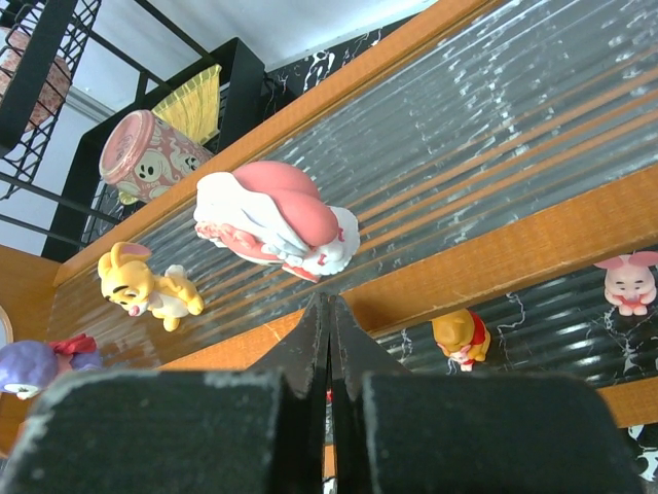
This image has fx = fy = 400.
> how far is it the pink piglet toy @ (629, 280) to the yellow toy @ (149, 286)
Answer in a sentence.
I'd say 231 mm.
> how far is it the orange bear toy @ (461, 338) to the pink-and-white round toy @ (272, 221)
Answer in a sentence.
I'd say 148 mm.
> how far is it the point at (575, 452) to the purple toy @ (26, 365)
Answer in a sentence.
I'd say 265 mm.
